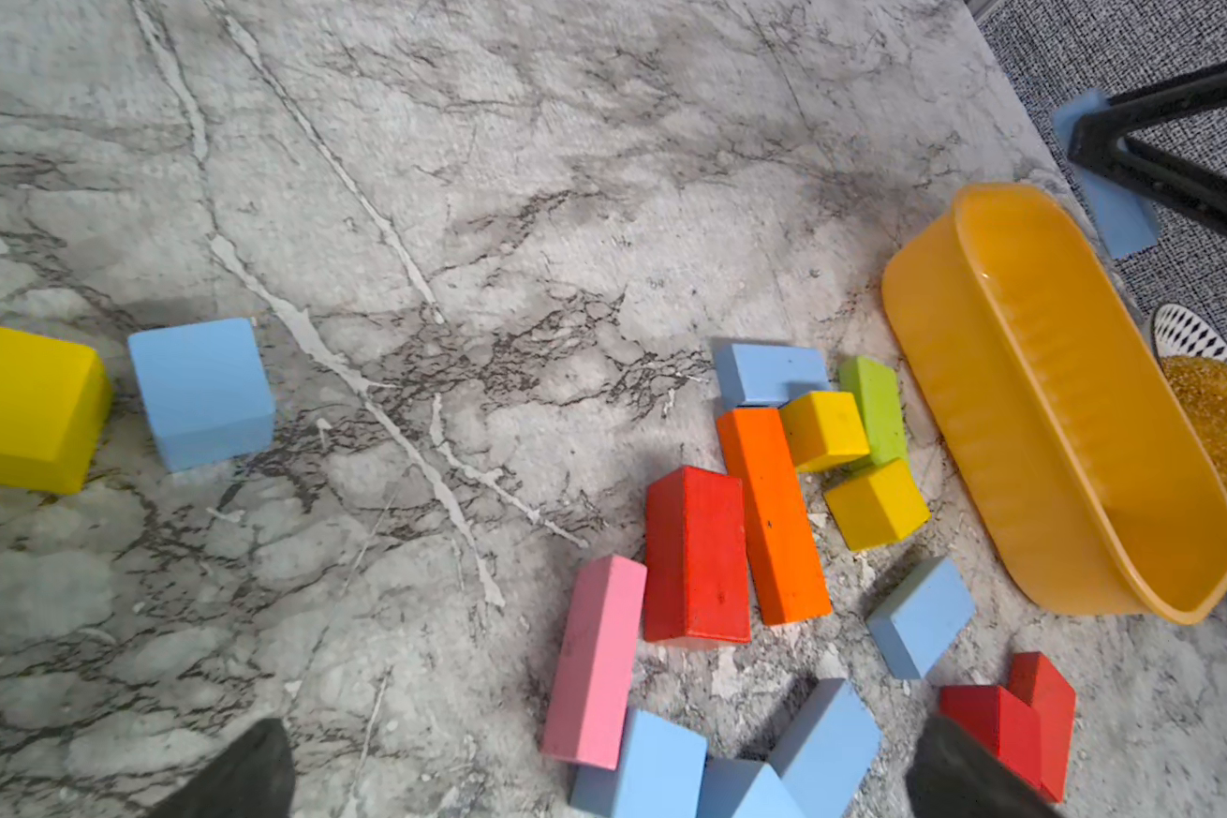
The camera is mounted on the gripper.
(1) What's the minimum gripper opening that fits around the red block located at (694,608)?
[1] 11.6cm [2] 6.5cm [3] 3.7cm
Solution: 3
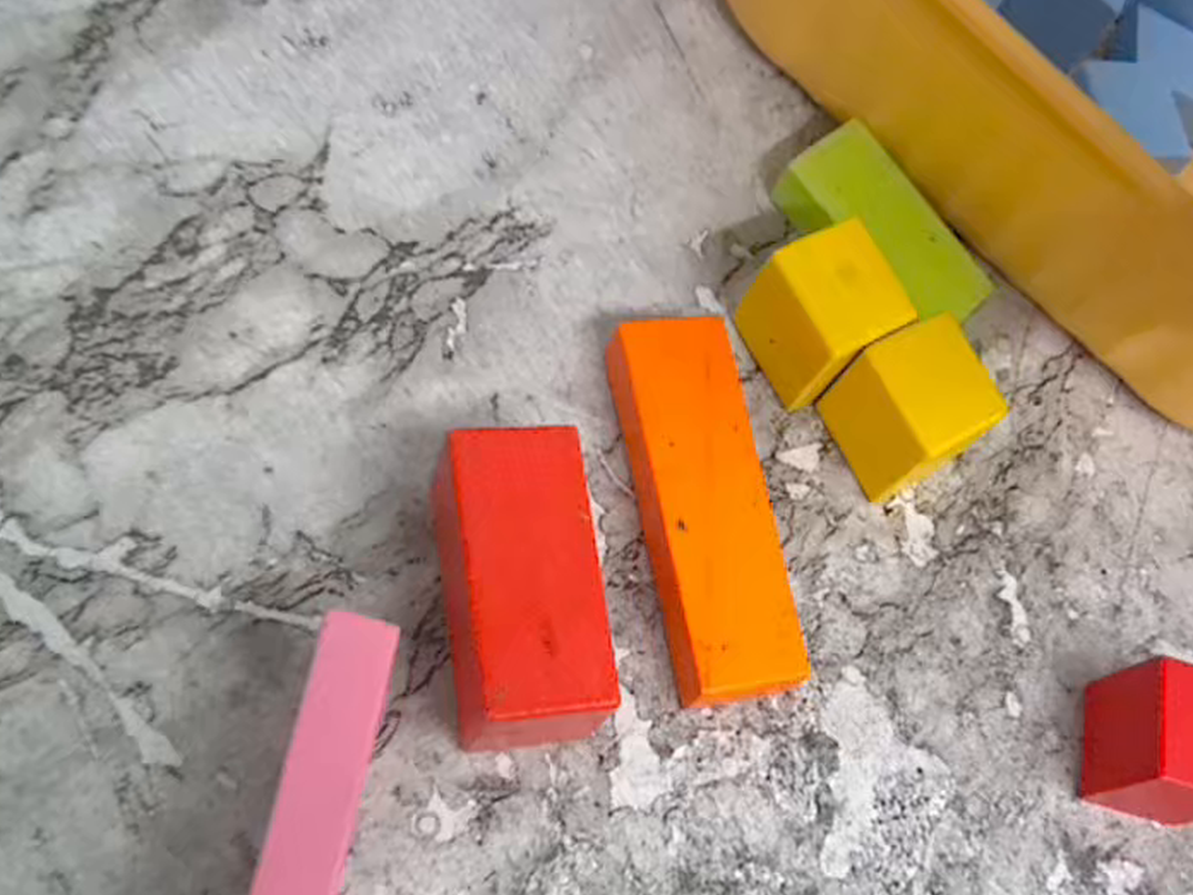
(2) What's the minimum gripper opening that fits around the yellow cube located at (828,295)?
[1] 2.5cm [2] 3.8cm
Solution: 2
